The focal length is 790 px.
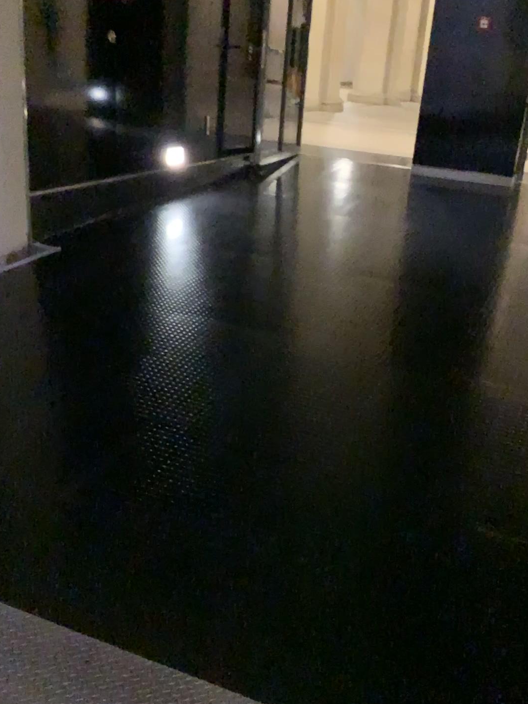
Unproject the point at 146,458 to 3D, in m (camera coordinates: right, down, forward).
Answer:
(-0.43, 0.39, 2.92)

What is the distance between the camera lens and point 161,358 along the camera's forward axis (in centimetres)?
371

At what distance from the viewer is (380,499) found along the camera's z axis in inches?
108

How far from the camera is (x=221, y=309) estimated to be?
14.1 feet

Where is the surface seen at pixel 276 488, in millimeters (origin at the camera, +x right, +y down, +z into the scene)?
(45, 478, 2778)

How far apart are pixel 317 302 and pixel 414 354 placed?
0.78 m

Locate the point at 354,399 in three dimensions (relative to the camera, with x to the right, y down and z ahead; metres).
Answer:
(0.40, 0.20, 3.43)

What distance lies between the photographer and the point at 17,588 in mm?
2252

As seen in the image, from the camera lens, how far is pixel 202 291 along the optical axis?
4.55 meters

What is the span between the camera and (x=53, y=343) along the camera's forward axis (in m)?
3.80

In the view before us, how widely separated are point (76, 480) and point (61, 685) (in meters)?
0.91

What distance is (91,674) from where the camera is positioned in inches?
78.1

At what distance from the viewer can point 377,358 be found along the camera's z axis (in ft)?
12.5

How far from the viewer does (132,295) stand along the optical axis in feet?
14.6
